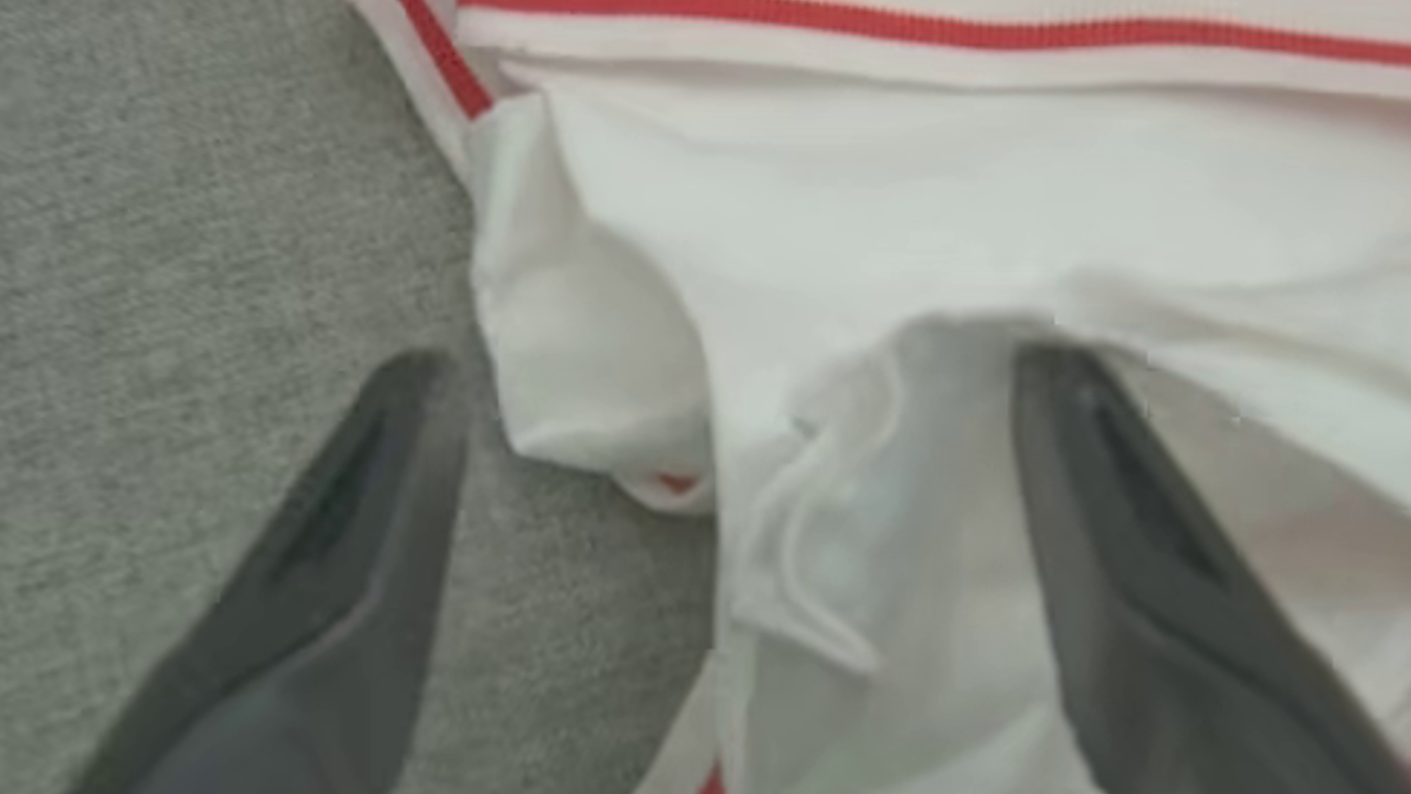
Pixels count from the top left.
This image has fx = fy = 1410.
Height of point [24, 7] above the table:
0.0 in.
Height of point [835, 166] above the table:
0.7 in.
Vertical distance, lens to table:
5.7 in.
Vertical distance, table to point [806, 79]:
0.6 in.
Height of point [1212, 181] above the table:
0.7 in.
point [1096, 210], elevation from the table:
0.7 in.
